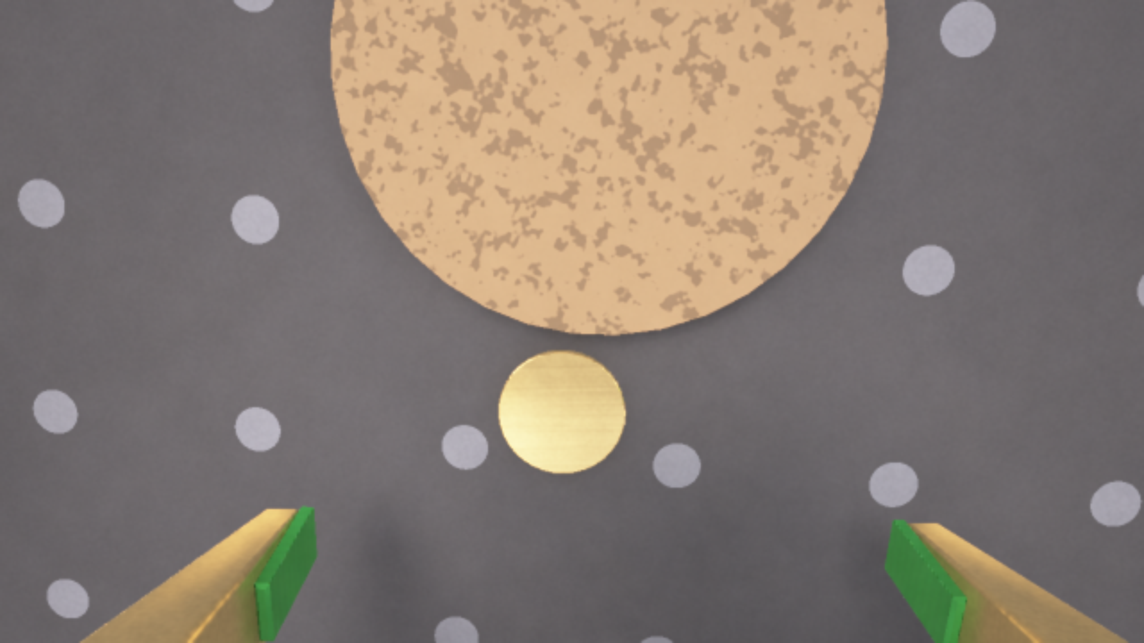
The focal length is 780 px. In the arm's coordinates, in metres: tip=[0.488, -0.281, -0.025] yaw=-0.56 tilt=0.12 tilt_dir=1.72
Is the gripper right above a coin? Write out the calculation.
Coin: at (562, 411)
Going straight down, the gripper lands at: (607, 465)
Error right in the image ~ -0.009 m
Error up in the image ~ 0.010 m
Image right, in the arm's axes = (cos(yaw), sin(yaw)) = (cos(-0.56), sin(-0.56)) = (0.847, -0.531)
Image up, in the arm's axes = (-sin(yaw), cos(yaw)) = (0.531, 0.847)
Move = error right * image right + error up * image up = -0.009 * (0.847, -0.531) + 0.010 * (0.531, 0.847) = (-0.002, 0.013) m
Target = tip + move = (0.488, -0.281) + (-0.002, 0.013) = (0.486, -0.268) m
Distance to move = sqrt((-0.002)**2 + 0.013**2) = 0.013 m
Lined up (within 0.02 m)? 0.013 < 0.02, so yes
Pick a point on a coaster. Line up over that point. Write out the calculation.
Coaster: at (606, 143)
Going straight down, the gripper lands at: (607, 465)
Error right in the image ~ -0.003 m
Error up in the image ~ 0.057 m
Image right, in the arm's axes = (cos(yaw), sin(yaw)) = (cos(-0.56), sin(-0.56)) = (0.847, -0.531)
Image up, in the arm's axes = (-sin(yaw), cos(yaw)) = (0.531, 0.847)
Move = error right * image right + error up * image up = -0.003 * (0.847, -0.531) + 0.057 * (0.531, 0.847) = (0.028, 0.050) m
Target = tip + move = (0.488, -0.281) + (0.028, 0.050) = (0.516, -0.231) m
Distance to move = sqrt(0.028**2 + 0.050**2) = 0.057 m
Lined up to begin with (within 0.02 m)? 0.057 >= 0.02, so no
